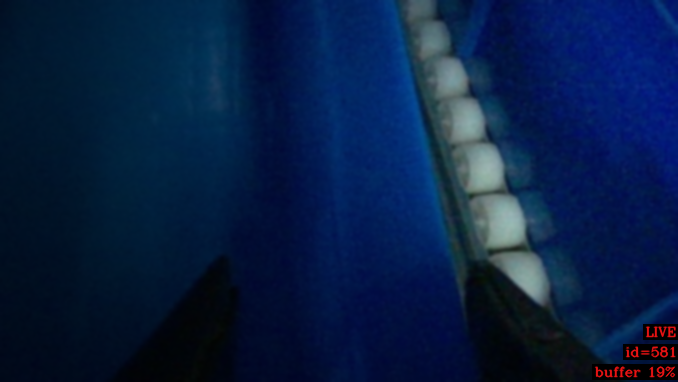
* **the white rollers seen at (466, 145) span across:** 2.7 centimetres.
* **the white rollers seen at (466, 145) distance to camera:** 34.2 centimetres.
